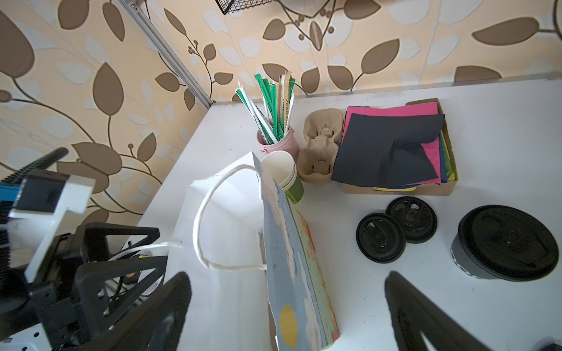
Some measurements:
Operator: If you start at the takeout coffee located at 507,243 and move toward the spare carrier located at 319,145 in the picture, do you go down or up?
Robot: Up
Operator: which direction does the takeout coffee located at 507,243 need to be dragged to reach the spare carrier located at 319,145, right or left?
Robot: Left
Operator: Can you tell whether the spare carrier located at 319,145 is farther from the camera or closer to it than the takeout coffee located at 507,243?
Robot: Farther
